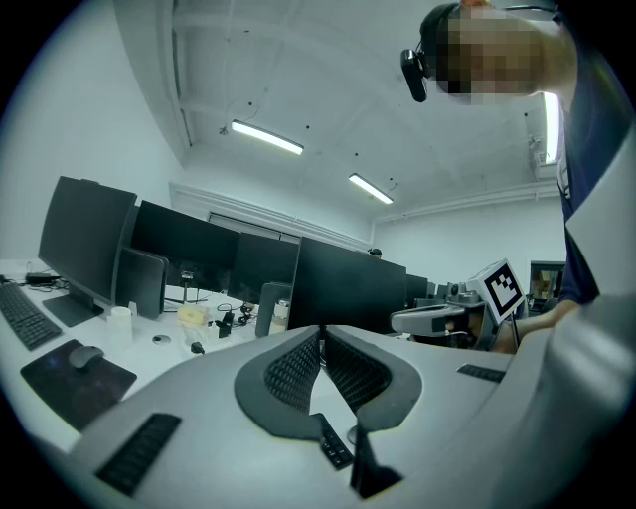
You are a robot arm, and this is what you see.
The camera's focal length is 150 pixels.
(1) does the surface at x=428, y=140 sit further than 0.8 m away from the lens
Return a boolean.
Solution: True
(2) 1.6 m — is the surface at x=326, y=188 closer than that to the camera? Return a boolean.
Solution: False
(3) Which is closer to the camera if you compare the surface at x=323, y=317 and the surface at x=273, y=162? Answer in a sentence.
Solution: Pretty sure it's the surface at x=323, y=317.
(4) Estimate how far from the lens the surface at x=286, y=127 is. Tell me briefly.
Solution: Somewhere near 2.27 m.
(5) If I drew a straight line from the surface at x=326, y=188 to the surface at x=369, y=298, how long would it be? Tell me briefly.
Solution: Looks like 3.86 m.
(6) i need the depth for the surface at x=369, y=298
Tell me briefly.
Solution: 0.53 m from the camera.
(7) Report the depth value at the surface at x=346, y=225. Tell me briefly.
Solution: 4.09 m, roughly.
